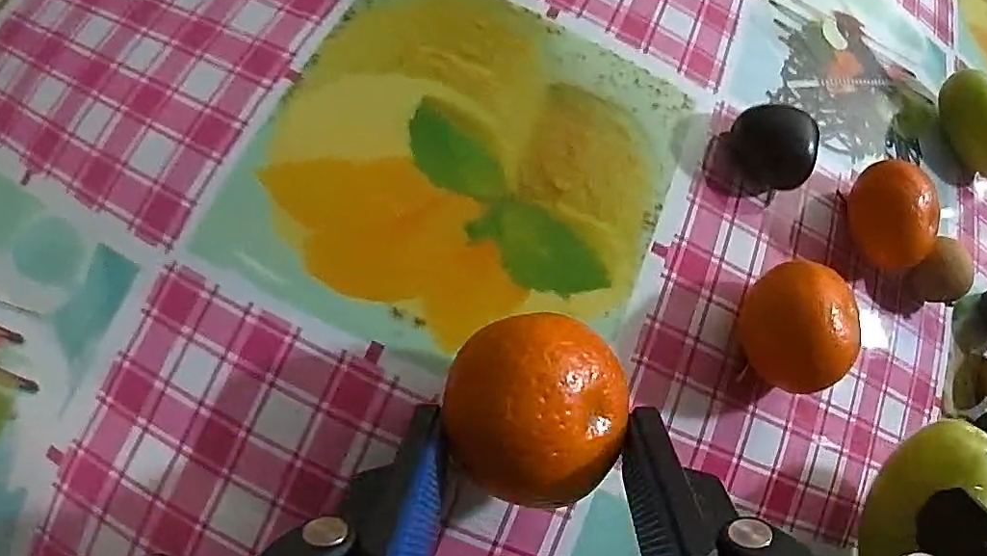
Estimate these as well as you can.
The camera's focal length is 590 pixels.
When painting this scene from back to front, would the orange seen at (532, 413) be painted before the green apple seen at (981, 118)?
(A) yes
(B) no
B
Copying the photo's arrangement of the green apple and the orange seen at (532, 413) onto a shelf, which side would the orange seen at (532, 413) occupy, left or right?
(A) right
(B) left
B
With two side-by-side cameras at this spot, which would have the bigger pixel offset between views: the green apple or the orange seen at (532, 413)?
(A) the orange
(B) the green apple
A
Suppose the green apple stays put and the orange seen at (532, 413) is blown away from it. Would the orange seen at (532, 413) drift to the right in the photo?
(A) yes
(B) no
B
